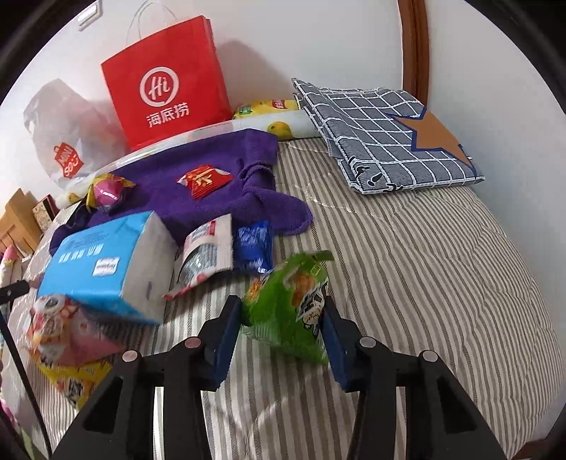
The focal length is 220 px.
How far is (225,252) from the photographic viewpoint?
0.15 meters

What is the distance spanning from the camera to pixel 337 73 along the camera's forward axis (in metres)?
0.39

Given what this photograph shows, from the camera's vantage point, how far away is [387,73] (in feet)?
1.23

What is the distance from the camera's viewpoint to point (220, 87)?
0.32 metres

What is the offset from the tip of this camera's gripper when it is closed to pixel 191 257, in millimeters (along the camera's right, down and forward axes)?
(-68, -28, 27)

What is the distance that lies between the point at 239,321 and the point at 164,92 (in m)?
0.42

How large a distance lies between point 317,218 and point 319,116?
0.543ft

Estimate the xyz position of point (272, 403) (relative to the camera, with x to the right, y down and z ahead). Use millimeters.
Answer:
(-5, 97, 110)

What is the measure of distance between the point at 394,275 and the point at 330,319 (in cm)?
9.8

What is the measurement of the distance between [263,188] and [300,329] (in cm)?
14.7

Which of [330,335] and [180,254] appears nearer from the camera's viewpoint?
[330,335]

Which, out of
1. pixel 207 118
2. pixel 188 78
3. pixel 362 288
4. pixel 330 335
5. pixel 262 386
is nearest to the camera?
pixel 330 335

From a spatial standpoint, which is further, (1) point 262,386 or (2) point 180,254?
(2) point 180,254

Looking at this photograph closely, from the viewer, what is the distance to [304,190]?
0.823 feet

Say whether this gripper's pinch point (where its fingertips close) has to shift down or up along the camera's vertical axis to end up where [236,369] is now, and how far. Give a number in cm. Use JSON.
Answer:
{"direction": "down", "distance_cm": 4.6}

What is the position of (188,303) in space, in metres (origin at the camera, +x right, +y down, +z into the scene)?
(-0.075, 0.047, 0.165)

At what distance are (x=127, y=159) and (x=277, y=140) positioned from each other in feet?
0.95

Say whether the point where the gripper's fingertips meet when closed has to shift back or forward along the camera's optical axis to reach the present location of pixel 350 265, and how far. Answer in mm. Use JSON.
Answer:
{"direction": "forward", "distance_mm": 44}

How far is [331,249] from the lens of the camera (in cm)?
18.6

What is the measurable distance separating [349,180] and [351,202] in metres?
0.04

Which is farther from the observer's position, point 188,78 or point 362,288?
point 188,78

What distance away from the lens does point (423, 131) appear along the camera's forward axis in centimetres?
27.8

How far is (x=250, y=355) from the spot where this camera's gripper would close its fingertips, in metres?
0.04

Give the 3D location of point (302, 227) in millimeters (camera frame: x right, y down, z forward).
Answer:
(21, -17, 200)

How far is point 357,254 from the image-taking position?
0.18m

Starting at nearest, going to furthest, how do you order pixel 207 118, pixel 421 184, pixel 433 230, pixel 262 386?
pixel 262 386
pixel 433 230
pixel 421 184
pixel 207 118

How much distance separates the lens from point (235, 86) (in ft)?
1.32
